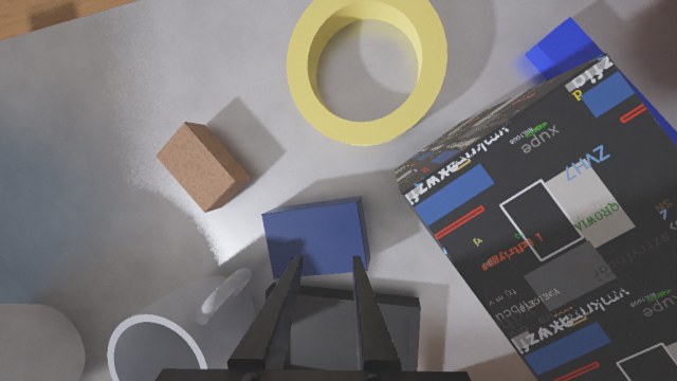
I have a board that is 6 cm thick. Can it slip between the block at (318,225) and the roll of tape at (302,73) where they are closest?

no

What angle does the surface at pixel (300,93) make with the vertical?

about 90 deg

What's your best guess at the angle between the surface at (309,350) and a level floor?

about 0 deg

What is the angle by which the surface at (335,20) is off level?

about 90 deg

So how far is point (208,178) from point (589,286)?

about 22 cm

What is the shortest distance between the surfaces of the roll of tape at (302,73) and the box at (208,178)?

about 7 cm

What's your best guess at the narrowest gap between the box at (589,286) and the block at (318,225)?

about 3 cm

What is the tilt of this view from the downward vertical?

about 13 deg

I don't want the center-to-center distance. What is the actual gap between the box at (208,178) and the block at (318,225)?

about 3 cm

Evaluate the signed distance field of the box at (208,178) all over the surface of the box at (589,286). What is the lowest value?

about 12 cm

